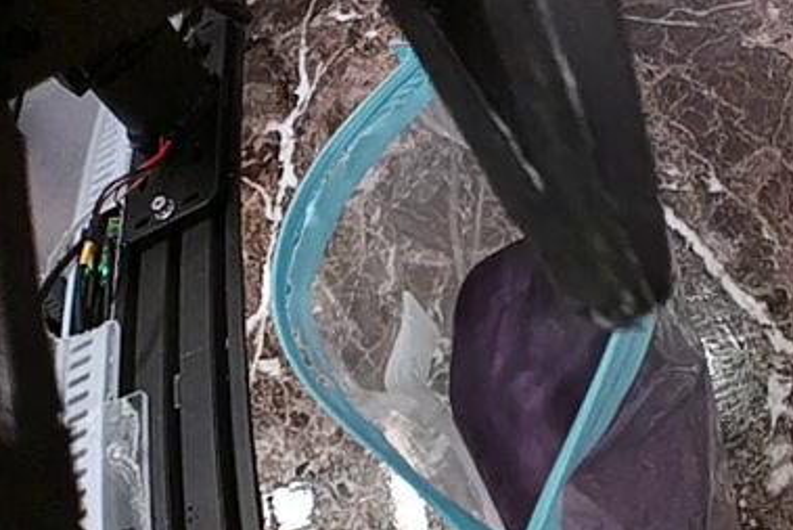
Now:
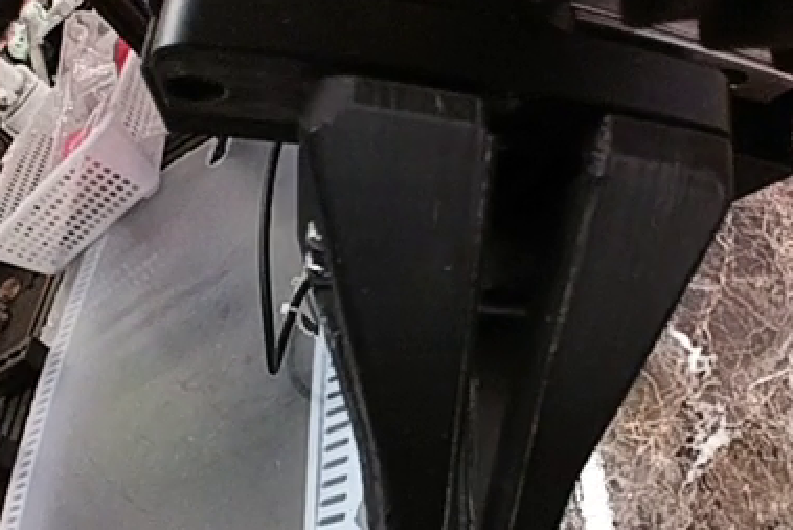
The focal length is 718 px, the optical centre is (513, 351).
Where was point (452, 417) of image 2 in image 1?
moved
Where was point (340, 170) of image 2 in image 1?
moved
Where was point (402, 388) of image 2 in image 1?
moved
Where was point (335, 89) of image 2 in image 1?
moved
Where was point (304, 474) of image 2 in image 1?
hidden
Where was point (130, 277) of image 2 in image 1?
out of view
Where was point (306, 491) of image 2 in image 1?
hidden
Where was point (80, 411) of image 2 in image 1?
out of view
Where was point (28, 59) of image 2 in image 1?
out of view
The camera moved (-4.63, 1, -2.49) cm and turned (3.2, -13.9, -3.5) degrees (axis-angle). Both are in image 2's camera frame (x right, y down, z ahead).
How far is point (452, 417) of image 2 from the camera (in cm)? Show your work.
Match in image 1: it moved, so can't triangulate
Depth by eye ≈ 8.2 cm
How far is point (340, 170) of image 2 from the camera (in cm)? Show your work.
Match in image 1: it moved, so can't triangulate
Depth by eye ≈ 7.1 cm
